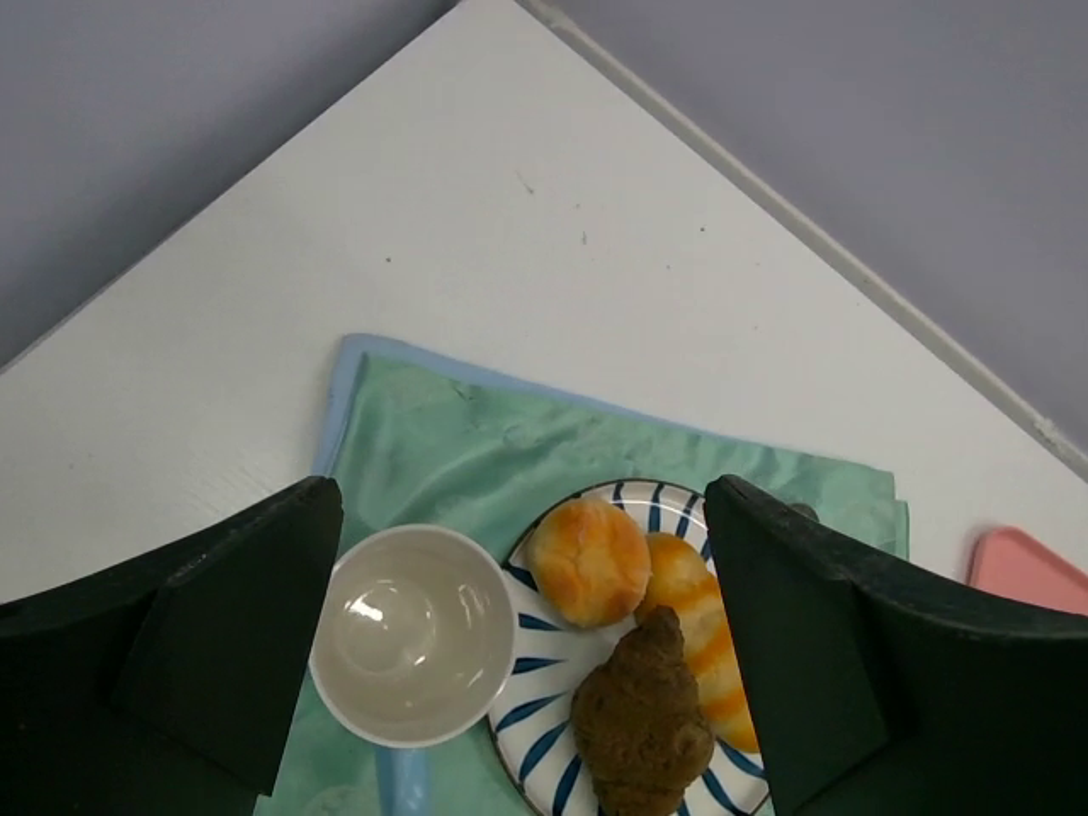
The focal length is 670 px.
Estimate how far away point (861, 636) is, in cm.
8.0
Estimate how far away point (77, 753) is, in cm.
6.8
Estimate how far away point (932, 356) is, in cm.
54.3
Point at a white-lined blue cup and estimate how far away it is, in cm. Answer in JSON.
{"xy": [413, 641], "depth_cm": 31.5}
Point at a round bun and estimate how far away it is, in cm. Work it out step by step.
Pixel: (587, 548)
Edges: (546, 516), (636, 606)
Span in pixels = √((636 − 546)² + (606 − 516)²) = 127 px
Real span ≈ 6.7 cm
Distance from the camera = focal length × real span / span in pixels = 670 × 6.7 / 127 = 35.3 cm
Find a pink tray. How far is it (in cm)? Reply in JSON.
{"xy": [1014, 568], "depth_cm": 49.6}
